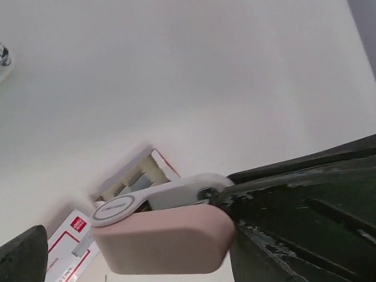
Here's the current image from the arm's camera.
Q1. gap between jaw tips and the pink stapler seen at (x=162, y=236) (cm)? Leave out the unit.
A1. 1.8

